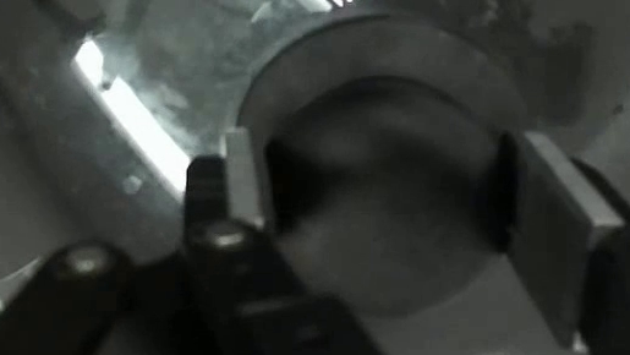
Out of the spot at pixel (496,171) and the spot at pixel (9,108), which one is the farther away?
Answer: The spot at pixel (9,108) is the farther one.
At what distance from the camera does the spot at pixel (94,306) appear?
Answer: The spot at pixel (94,306) sits about 11.0 cm away.
Which is farther out, the spot at pixel (335,50) or the spot at pixel (326,340)?
Answer: Probably the spot at pixel (335,50).
Can you measure the spot at pixel (26,238) to the spot at pixel (9,108)?
Answer: Looks like 4.1 cm.
Next, the distance between the spot at pixel (133,25) and the spot at pixel (94,306).
Answer: Close to 19.1 cm.
Camera-to-spot at pixel (133,25) range?
Answer: Depth: 28.6 cm.
